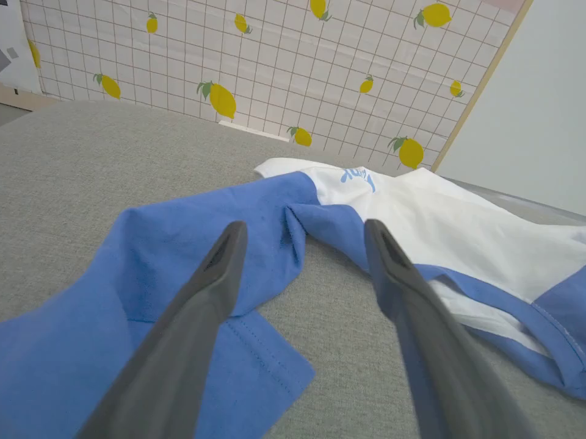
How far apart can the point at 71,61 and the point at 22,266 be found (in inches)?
37.42

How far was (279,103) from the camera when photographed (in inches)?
33.40

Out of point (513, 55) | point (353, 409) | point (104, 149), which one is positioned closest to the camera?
point (353, 409)

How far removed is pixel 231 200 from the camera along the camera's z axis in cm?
18.5

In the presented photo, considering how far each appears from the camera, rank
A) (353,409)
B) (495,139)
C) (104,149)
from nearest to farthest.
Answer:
(353,409), (104,149), (495,139)

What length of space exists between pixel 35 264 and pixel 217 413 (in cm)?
14.4

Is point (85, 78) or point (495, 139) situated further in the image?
point (495, 139)

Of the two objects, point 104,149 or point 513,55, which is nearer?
point 104,149

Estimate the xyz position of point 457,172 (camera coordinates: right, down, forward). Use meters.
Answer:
(0.629, -0.181, 1.121)

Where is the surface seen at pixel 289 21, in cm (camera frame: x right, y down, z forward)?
(-0.8, -49.3, 71.8)

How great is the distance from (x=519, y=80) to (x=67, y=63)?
1381mm

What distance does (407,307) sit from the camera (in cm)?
7.2

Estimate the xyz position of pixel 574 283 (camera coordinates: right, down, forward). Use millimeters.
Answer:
(198, 46, 202)

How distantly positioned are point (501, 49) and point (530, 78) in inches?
11.49

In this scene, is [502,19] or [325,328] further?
[502,19]

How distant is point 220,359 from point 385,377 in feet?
0.313

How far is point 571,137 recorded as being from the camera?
0.992m

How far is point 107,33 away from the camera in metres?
0.775

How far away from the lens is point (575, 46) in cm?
81.9

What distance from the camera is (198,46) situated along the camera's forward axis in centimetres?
77.5

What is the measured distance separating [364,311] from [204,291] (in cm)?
15.2

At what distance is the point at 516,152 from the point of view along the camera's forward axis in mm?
1050

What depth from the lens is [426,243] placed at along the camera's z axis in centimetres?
24.7
